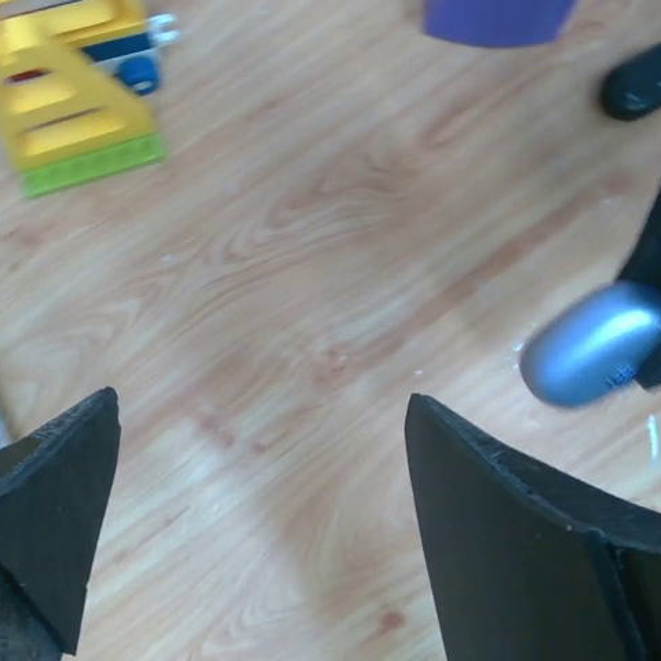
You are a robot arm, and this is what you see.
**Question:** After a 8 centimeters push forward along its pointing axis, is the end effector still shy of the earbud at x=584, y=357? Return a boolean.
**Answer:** false

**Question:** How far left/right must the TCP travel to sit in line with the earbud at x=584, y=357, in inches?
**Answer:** right 5.1

